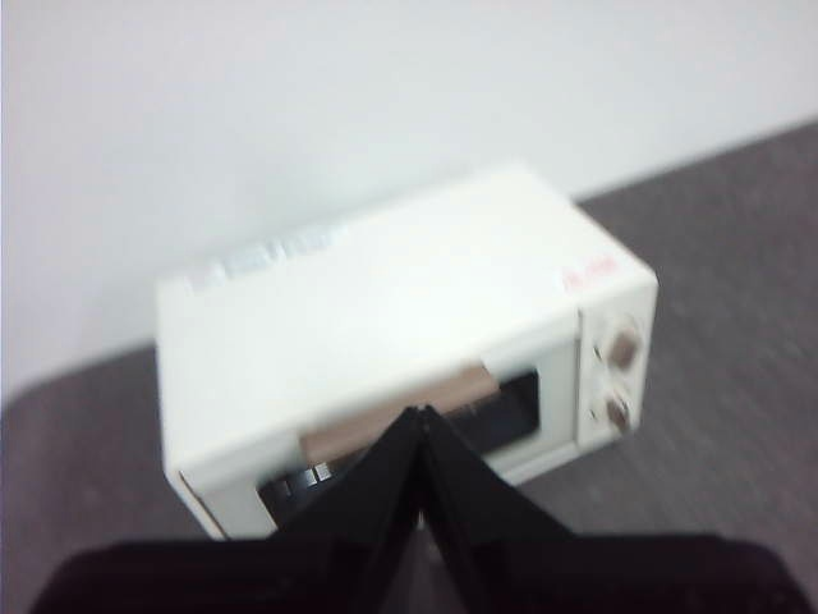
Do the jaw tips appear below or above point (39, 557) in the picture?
Above.

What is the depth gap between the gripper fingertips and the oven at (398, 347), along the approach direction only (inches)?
10.4in.

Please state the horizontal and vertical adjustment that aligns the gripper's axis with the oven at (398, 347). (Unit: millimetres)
Left 15mm and down 96mm.

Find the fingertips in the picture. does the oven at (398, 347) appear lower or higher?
Higher.

